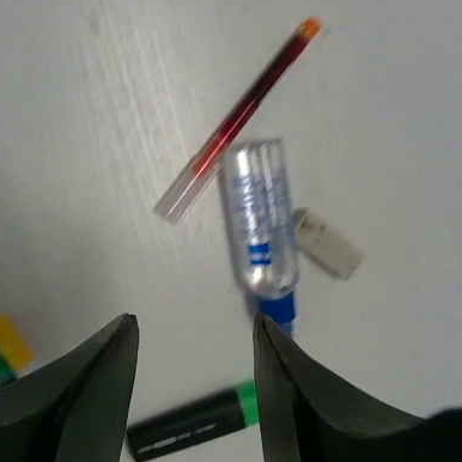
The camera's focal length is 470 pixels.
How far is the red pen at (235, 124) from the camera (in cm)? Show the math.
True size ≈ 14.4 cm
Edge pixels: (165, 217), (316, 19)
Size in the image = √((316 - 165)² + (217 - 19)²) = 249 px
Depth = focal length · true size / size in the image = 470 · 14.4 / 249 = 27.2 cm
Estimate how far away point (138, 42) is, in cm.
24.7
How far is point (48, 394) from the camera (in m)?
0.08
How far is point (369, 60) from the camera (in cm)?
28.9
